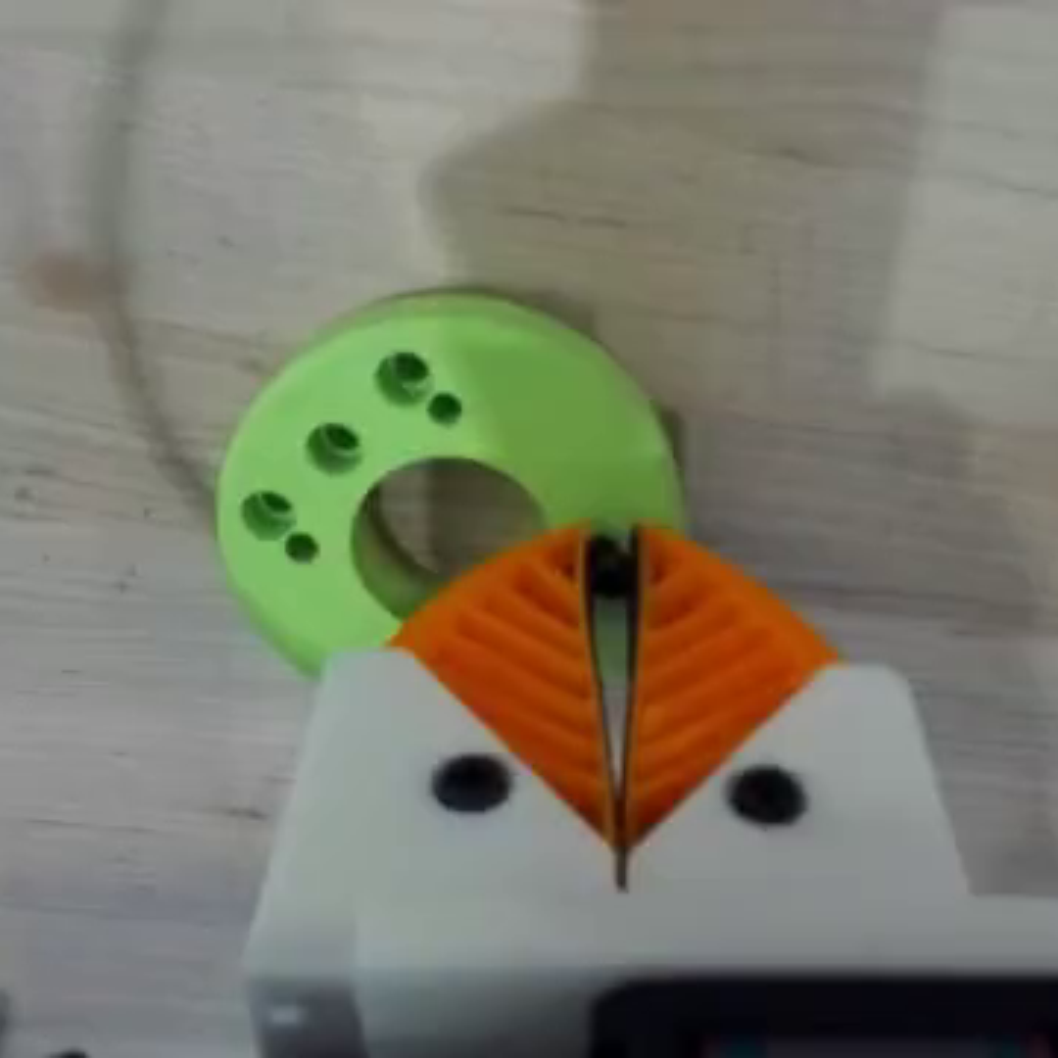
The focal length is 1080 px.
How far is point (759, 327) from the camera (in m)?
0.205
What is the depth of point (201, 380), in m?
0.208
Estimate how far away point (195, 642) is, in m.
0.234
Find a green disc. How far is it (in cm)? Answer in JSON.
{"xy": [445, 377], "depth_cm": 18.6}
